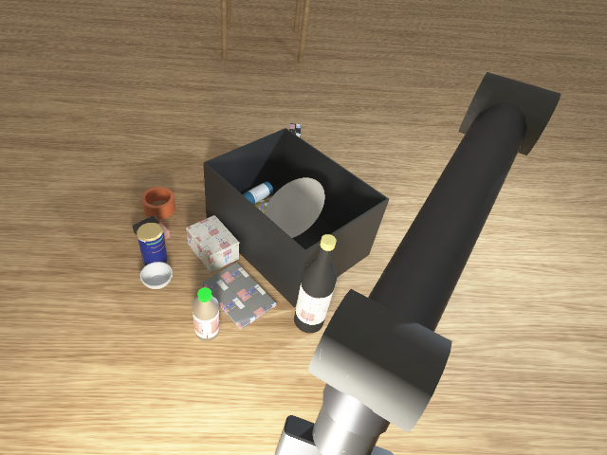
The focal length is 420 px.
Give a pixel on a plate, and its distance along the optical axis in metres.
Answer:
[296, 206], 1.213 metres

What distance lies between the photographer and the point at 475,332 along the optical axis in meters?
1.118

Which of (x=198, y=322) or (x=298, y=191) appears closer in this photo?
(x=198, y=322)

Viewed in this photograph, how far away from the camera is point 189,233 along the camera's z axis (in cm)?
114.6

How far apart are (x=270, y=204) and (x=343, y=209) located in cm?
21.5

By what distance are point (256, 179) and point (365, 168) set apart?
17.47 inches

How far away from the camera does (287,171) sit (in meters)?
1.363

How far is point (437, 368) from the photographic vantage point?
37.8 centimetres

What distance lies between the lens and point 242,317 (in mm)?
1042

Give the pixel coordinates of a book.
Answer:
[239, 295]

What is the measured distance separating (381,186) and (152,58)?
130.5 centimetres

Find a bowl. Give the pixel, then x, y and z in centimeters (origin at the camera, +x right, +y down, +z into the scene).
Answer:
[156, 275], at (-39.3, 12.9, 110.1)

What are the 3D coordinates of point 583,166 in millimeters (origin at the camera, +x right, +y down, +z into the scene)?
(1075, -236, 1730)

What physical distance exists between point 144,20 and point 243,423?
88.76 inches

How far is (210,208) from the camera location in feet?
3.982

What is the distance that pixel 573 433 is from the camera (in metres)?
0.967

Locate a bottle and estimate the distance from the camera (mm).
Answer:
(206,316), 917 mm

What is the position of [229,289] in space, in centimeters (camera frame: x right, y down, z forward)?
(-19.6, 16.3, 109.4)

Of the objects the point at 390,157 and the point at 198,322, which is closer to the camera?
the point at 198,322

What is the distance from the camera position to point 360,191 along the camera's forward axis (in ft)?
3.811

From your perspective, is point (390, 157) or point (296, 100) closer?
point (390, 157)
